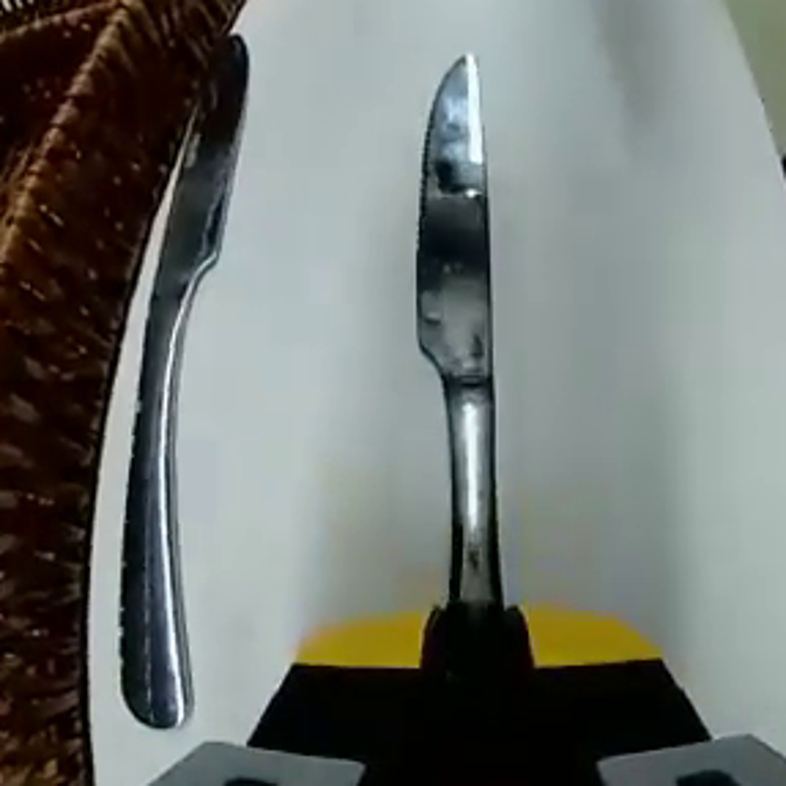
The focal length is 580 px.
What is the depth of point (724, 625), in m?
0.116
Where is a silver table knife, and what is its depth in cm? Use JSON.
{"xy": [455, 313], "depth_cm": 13.6}
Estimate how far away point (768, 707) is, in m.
0.108
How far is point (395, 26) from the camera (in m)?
0.179
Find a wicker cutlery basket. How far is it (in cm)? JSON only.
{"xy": [23, 121], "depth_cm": 16.0}
